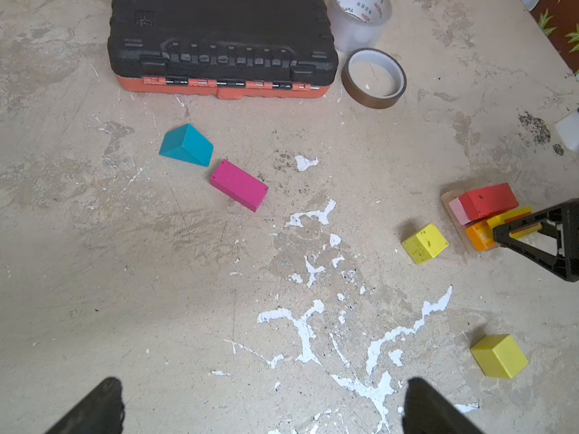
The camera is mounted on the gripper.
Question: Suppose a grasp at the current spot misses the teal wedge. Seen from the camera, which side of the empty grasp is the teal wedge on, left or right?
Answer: Left

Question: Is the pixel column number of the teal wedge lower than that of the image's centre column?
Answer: Yes

